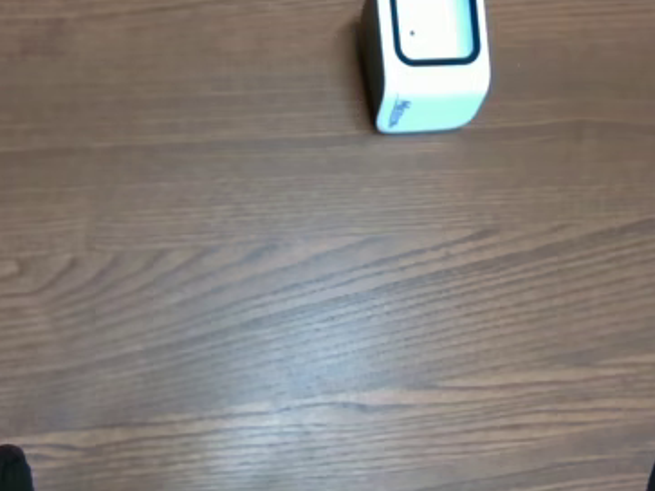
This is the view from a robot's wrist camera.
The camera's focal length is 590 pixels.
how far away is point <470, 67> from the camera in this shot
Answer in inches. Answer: 18.3
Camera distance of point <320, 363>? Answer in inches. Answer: 16.9
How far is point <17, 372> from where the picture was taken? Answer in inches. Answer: 15.4
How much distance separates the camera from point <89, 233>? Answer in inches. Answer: 17.0
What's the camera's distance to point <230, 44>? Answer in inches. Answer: 20.1
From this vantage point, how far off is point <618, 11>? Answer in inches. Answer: 23.8
